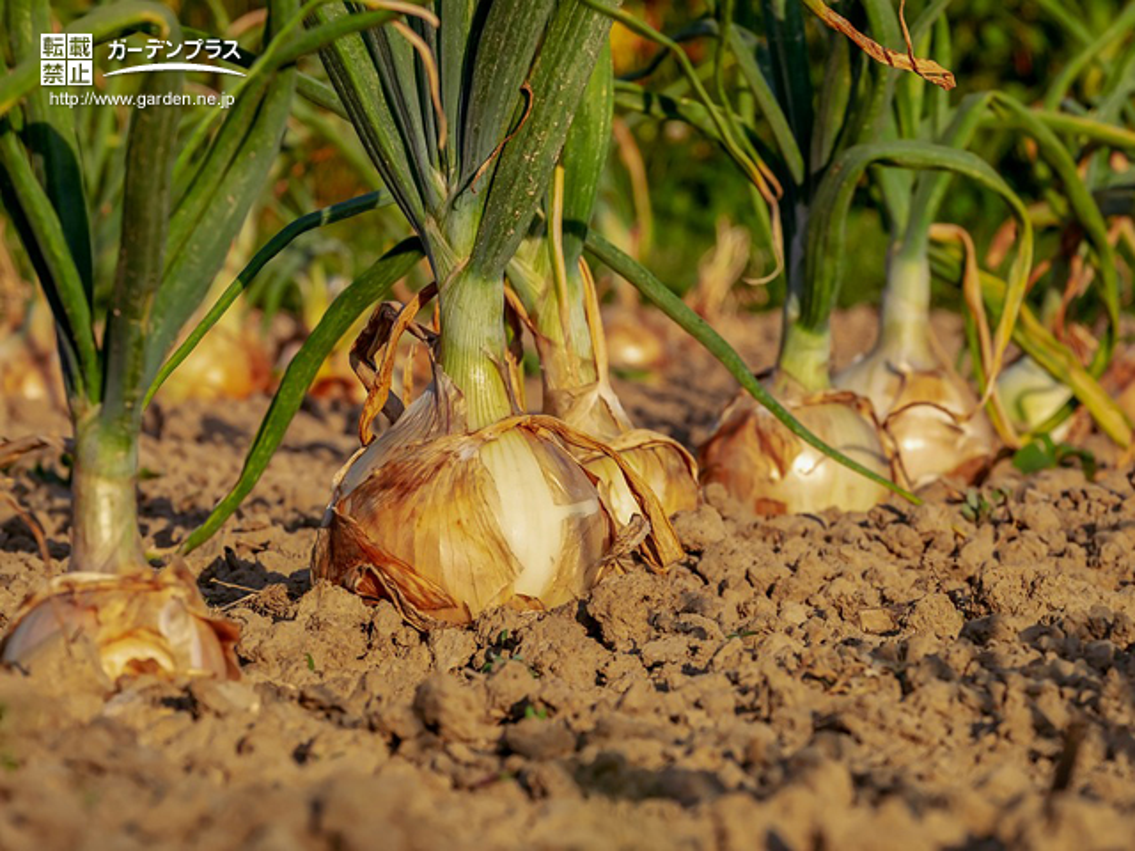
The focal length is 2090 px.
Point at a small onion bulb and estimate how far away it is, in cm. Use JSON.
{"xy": [793, 461], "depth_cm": 81.3}
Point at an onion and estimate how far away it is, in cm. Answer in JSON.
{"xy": [477, 515], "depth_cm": 64.5}
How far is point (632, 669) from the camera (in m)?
0.626
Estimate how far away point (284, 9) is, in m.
0.574
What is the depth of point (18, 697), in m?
0.536
